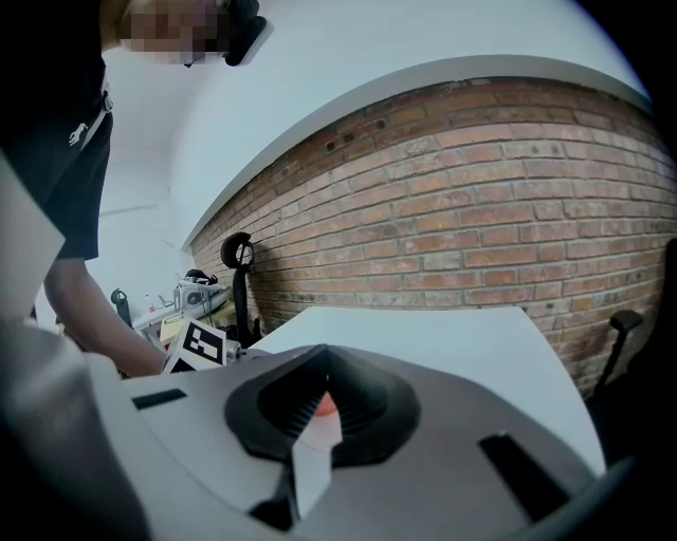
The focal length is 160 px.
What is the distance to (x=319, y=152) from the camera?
1.643 feet

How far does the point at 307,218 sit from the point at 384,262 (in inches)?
13.17

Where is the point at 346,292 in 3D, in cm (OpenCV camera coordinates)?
(3.6, 8.6, 59.6)

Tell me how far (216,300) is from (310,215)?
832 mm

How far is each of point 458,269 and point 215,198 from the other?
3.662 feet

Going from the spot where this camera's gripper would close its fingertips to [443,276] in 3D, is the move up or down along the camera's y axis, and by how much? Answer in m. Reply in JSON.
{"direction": "up", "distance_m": 0.033}

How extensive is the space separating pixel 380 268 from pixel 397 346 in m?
0.244

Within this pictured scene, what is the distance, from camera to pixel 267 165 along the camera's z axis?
0.576 m

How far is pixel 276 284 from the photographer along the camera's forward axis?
0.796m

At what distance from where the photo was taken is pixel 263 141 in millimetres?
448

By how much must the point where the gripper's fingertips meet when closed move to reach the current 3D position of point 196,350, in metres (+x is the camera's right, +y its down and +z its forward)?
(-0.149, 0.037, 0.026)

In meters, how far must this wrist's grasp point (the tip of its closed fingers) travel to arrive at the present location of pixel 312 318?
0.508

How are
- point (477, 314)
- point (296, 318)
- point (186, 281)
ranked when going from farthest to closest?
point (186, 281) > point (296, 318) > point (477, 314)

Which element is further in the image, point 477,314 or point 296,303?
point 296,303

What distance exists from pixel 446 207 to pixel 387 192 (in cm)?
17.2

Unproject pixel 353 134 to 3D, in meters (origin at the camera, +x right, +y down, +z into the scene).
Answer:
(0.055, -0.434, 0.427)

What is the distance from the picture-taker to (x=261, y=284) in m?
0.866

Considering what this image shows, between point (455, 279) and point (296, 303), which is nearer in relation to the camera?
point (455, 279)

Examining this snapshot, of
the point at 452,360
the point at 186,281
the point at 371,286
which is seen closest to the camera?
the point at 452,360

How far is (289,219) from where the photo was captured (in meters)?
0.646

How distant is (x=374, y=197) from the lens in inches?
18.04

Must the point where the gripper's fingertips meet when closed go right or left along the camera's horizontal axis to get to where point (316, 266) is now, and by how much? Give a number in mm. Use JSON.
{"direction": "left", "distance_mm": 73}

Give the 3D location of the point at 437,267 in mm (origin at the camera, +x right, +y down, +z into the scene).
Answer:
(290, -4, 420)

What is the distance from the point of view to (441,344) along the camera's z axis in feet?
1.008

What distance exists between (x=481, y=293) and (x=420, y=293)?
0.183 meters

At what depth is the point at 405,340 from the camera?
0.360 meters

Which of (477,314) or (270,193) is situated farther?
(270,193)
